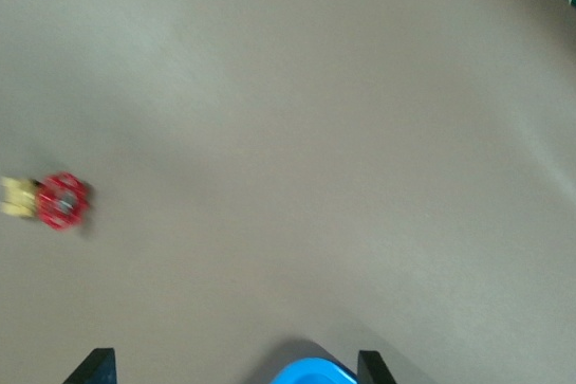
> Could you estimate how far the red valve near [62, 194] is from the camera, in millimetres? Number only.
360
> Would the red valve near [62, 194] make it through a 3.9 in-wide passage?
Yes
